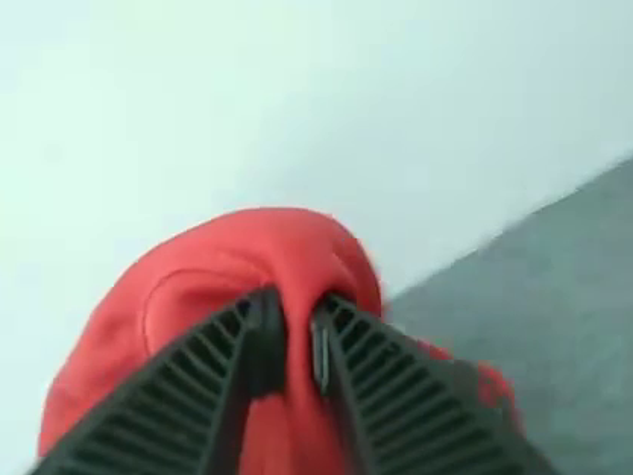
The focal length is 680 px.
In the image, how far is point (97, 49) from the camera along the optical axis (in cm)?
40.0

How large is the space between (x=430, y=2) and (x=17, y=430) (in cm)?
41.4

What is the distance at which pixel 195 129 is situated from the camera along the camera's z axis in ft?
1.44

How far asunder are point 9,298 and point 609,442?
382 mm

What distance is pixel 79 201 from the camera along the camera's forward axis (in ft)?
1.41

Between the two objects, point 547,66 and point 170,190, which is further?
point 547,66

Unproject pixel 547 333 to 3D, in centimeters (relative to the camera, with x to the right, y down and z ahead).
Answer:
(16.7, 6.9, 49.8)

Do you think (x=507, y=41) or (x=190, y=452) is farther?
(x=507, y=41)

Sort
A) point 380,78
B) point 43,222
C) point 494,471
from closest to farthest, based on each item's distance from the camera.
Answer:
point 494,471
point 43,222
point 380,78

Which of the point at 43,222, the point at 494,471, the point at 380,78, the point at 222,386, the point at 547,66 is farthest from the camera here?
the point at 547,66

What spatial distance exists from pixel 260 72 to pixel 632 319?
310 mm

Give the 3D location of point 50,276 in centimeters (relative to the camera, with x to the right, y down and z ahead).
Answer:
(-16.9, 2.5, 44.4)

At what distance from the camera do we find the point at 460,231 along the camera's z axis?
0.57 meters

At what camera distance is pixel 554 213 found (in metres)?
0.58

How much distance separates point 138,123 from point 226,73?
6.4cm

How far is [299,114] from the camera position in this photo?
46.4 cm

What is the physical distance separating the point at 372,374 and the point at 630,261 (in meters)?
0.47

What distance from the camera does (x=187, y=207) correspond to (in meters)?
0.46

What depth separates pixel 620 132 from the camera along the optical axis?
0.58 meters

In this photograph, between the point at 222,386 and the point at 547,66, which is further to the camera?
the point at 547,66

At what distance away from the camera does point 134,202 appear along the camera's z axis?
443mm

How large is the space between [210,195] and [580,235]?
0.992 ft

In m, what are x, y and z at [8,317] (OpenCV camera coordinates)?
(-0.196, 0.051, 0.446)
